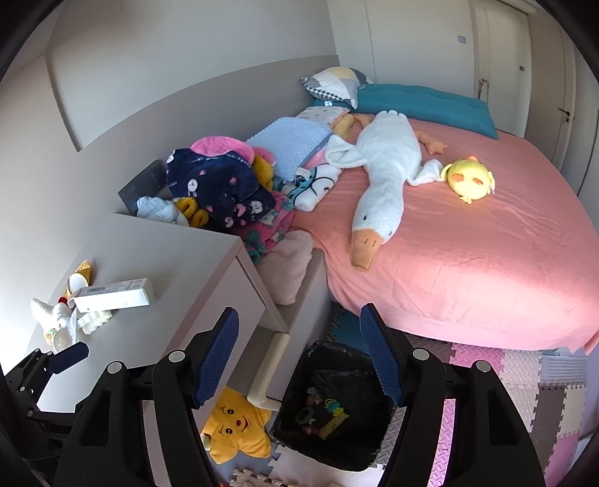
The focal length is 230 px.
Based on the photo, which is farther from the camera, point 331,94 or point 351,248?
point 331,94

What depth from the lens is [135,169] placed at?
53.0 cm

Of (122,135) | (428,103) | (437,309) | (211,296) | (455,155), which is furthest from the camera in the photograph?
(428,103)

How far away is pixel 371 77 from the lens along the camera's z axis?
1.920 metres

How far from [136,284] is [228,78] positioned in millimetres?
938

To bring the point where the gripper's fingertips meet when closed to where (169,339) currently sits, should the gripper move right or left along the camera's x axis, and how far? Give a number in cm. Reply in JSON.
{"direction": "left", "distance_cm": 14.9}

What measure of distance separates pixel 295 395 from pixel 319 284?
389 millimetres

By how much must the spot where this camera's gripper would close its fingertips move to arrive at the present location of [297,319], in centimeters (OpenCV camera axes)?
(-0.5, 14.3, 46.4)

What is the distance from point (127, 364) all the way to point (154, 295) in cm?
10.5

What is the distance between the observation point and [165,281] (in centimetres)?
28.0

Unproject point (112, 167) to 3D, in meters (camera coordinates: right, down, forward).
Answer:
(-0.526, -0.236, 0.456)

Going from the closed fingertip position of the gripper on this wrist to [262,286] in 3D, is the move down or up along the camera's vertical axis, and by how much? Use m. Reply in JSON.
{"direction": "down", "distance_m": 0.025}

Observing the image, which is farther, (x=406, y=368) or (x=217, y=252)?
(x=217, y=252)

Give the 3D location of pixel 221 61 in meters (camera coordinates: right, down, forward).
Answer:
(-0.327, -0.797, 0.675)

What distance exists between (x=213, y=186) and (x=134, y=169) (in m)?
0.303

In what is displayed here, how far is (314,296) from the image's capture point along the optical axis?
68.7cm

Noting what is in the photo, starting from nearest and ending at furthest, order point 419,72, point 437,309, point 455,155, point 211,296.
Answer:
1. point 211,296
2. point 437,309
3. point 455,155
4. point 419,72

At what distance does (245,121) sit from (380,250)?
2.709 ft

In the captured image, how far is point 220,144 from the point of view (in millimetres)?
600

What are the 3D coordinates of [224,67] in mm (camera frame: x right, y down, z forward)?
(-317, -774, 703)

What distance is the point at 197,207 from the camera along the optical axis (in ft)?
1.718

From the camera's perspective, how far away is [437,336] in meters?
0.757

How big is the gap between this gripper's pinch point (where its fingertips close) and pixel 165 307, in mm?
211

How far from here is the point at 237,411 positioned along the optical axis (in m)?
0.682

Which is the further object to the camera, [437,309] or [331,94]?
[331,94]

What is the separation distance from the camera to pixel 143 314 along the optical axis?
247mm

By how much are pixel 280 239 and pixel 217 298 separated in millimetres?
388
